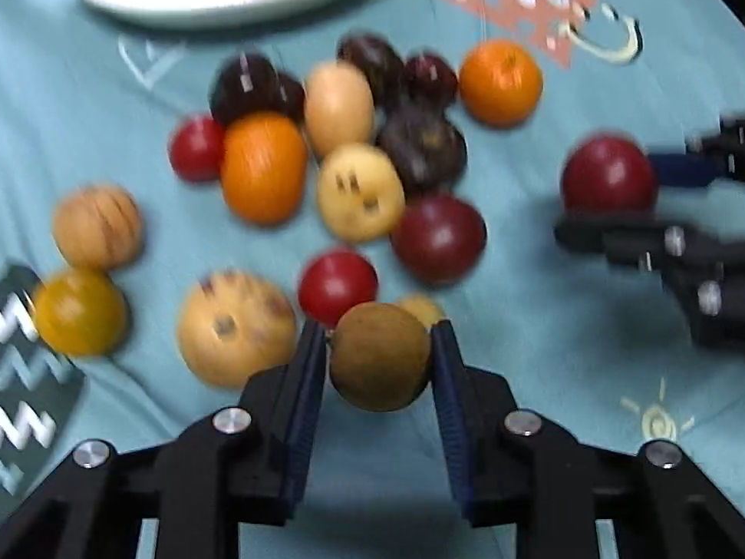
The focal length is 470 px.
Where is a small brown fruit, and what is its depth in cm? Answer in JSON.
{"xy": [380, 357], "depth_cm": 10.6}
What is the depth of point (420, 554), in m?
0.148
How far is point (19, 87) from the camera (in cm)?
22.6
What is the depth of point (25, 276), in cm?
17.8
